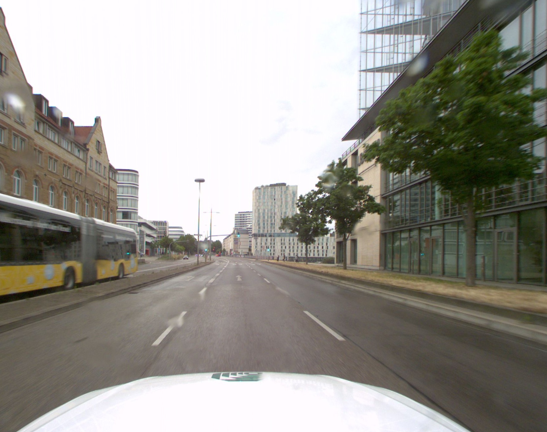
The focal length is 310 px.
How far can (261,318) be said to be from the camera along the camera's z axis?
293 inches

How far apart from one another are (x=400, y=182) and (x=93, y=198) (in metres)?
39.3

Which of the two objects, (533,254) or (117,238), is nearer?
(117,238)

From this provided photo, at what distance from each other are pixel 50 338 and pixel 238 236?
5623 cm

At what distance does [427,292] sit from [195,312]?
697cm

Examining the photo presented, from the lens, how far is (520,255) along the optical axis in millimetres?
18685

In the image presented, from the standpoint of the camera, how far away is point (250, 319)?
714 cm

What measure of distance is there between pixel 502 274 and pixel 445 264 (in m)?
3.26

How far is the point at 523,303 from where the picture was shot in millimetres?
7516

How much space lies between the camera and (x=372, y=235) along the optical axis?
35.6 meters

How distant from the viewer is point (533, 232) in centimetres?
2235

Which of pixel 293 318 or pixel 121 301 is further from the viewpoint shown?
pixel 121 301

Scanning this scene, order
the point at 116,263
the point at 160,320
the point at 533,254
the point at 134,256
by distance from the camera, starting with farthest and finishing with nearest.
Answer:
1. the point at 533,254
2. the point at 134,256
3. the point at 116,263
4. the point at 160,320

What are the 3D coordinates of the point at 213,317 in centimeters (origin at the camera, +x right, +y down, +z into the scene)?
(-154, 250, 743)

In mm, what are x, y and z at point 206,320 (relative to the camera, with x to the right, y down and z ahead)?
(-1603, 2420, 6973)

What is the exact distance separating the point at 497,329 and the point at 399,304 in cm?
361

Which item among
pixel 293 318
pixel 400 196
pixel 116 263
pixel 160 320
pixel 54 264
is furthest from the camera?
pixel 400 196

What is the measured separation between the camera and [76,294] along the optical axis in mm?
9846

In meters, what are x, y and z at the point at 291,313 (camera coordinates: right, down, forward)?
(0.44, 2.55, 8.17)

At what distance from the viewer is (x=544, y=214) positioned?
17.4 meters

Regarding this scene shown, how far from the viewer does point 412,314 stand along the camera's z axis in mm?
8210

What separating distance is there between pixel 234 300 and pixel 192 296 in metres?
2.03

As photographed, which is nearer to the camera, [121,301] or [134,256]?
[121,301]
